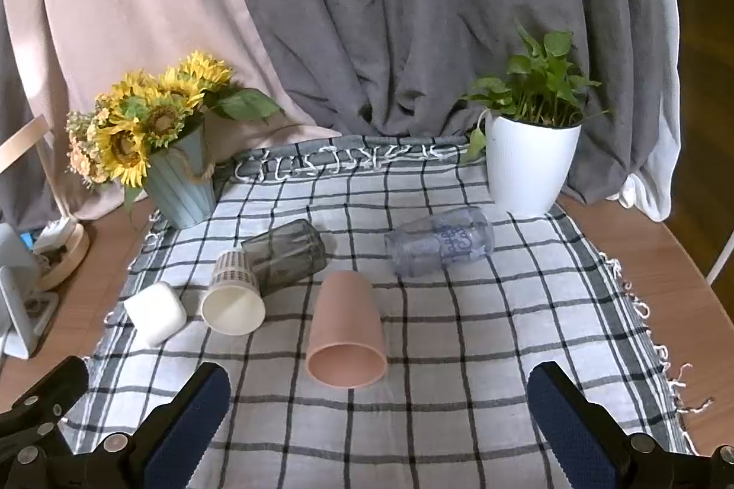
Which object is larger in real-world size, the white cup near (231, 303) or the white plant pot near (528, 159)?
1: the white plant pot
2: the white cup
1
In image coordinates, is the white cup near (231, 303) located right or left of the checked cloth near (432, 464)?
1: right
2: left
2
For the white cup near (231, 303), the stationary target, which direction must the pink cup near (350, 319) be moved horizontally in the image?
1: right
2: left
2
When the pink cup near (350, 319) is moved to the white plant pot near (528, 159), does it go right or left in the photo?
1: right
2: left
1
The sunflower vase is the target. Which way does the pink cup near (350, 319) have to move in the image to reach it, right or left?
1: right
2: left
2
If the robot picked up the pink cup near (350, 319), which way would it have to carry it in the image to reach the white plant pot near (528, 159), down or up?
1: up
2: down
1
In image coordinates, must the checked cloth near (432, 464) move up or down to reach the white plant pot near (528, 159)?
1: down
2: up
2
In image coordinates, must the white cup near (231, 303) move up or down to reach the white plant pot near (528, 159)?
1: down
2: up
2
